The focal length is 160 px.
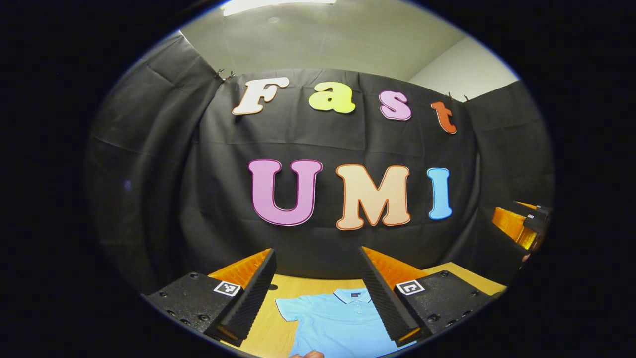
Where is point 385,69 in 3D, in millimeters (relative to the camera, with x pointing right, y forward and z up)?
(878, 1447, 1652)

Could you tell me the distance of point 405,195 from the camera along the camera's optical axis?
61.6 cm

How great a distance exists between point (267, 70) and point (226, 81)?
1.035 ft

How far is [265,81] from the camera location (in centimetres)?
77.2

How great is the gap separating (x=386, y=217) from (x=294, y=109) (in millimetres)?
712

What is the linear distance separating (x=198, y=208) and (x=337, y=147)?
2.487 feet

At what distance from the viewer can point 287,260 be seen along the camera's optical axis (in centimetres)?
61.3

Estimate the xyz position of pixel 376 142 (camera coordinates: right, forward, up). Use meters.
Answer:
(0.265, 0.678, 0.199)

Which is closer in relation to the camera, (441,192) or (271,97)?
(441,192)

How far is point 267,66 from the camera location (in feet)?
4.333

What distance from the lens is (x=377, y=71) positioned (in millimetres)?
1507

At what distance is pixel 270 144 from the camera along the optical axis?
669mm

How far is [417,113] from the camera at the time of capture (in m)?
0.704

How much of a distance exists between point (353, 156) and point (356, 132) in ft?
0.462

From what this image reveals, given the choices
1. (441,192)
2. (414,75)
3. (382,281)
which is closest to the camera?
(382,281)

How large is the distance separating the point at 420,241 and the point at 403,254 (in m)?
0.110

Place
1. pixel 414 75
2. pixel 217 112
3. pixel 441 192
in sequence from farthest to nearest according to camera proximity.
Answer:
pixel 414 75
pixel 217 112
pixel 441 192

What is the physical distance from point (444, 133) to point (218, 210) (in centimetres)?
129.7

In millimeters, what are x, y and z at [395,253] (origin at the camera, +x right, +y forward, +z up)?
(351, 597, -377)

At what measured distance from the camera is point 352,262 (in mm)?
604

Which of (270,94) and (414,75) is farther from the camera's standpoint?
(414,75)

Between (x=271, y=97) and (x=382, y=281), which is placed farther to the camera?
(x=271, y=97)

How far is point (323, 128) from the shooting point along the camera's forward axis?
0.691 metres
